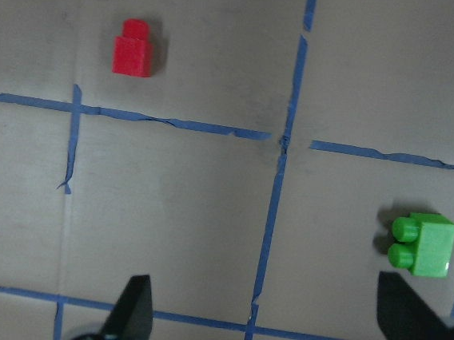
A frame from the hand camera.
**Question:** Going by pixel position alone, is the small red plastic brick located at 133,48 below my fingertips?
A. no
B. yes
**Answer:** A

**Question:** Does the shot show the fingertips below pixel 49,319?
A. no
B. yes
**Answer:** A

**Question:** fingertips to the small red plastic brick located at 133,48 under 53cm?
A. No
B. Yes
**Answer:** B

